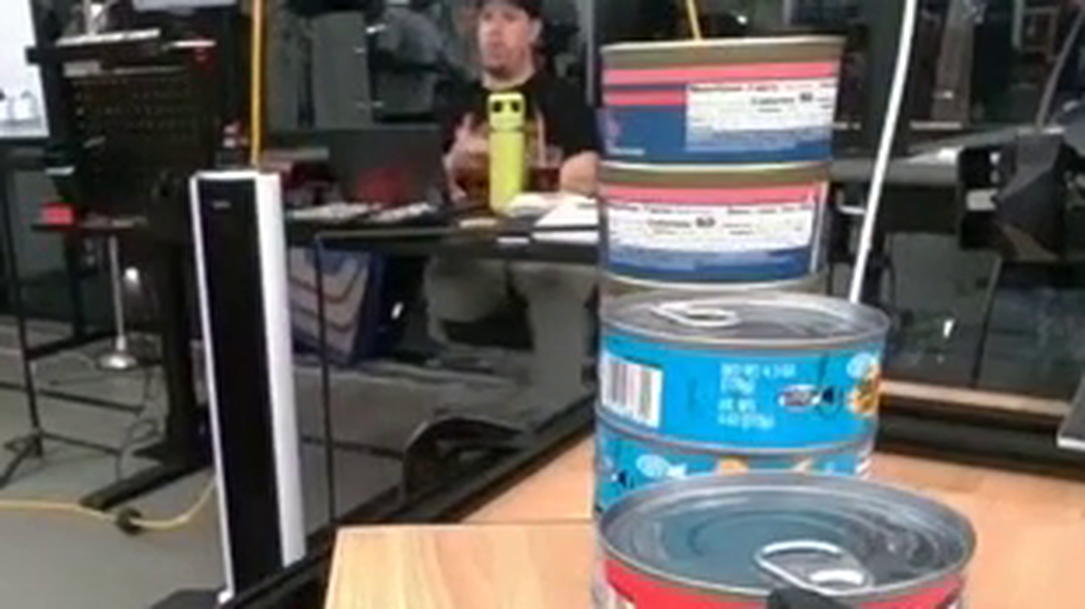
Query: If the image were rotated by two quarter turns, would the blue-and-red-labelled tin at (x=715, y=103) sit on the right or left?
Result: left
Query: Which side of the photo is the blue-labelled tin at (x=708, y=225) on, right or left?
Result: right
